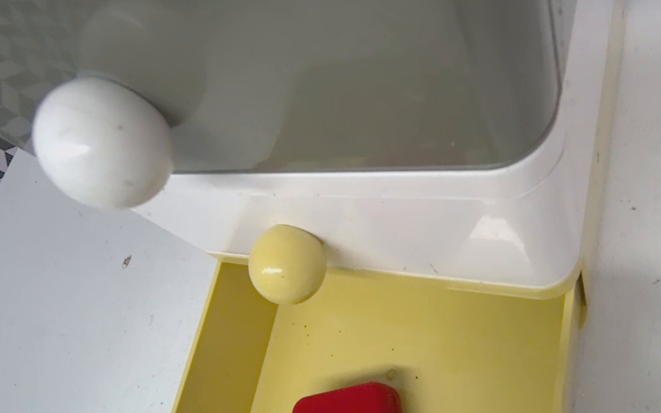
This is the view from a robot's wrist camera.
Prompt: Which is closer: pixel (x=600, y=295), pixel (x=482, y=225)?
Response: Pixel (x=482, y=225).

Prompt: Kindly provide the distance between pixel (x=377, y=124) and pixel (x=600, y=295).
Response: 16.8 cm.

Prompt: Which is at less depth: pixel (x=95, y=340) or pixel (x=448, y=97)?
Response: Pixel (x=448, y=97).

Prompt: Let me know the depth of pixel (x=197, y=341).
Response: 24.1 cm.

